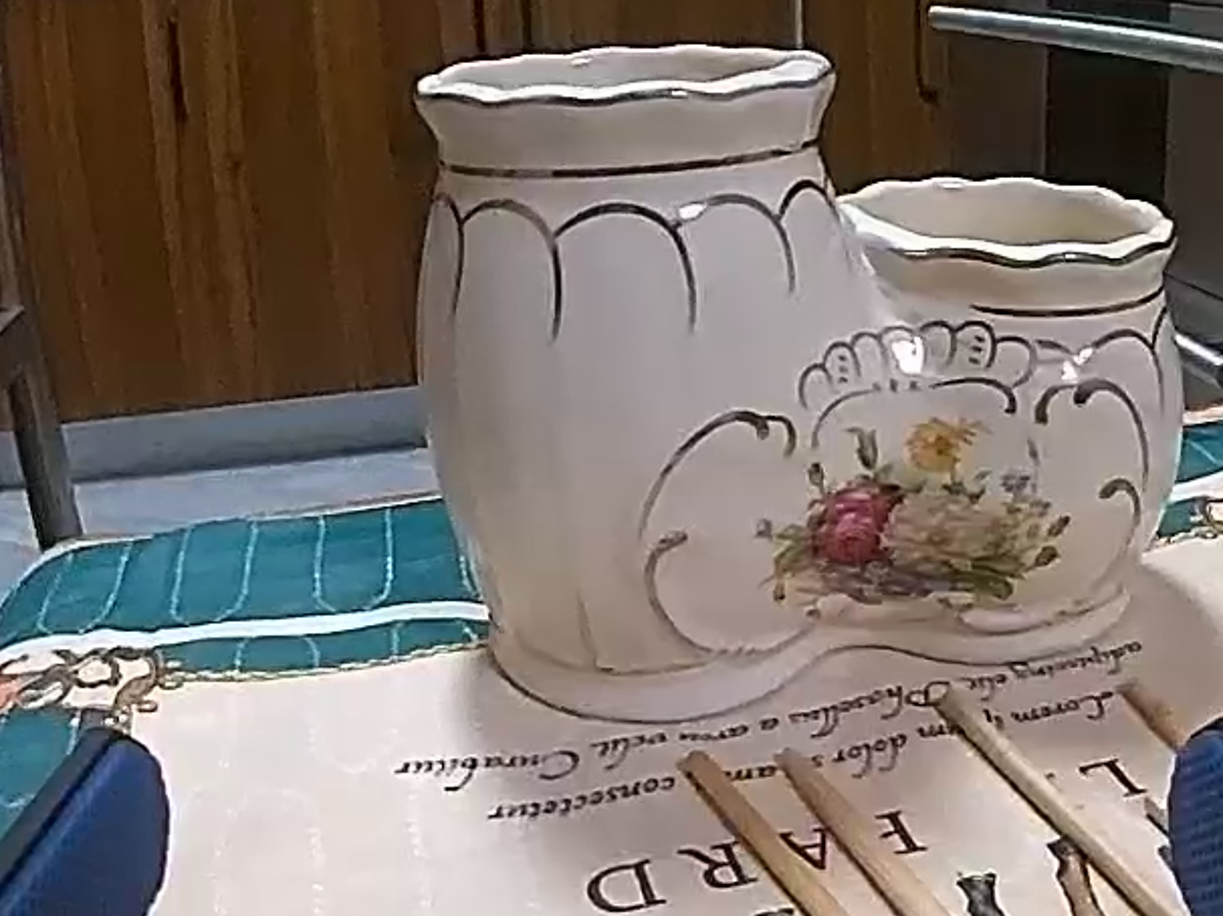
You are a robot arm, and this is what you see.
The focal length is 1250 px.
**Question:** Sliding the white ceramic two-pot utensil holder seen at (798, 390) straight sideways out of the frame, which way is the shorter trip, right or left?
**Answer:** right

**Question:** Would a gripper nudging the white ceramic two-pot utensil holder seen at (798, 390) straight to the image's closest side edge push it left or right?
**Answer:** right

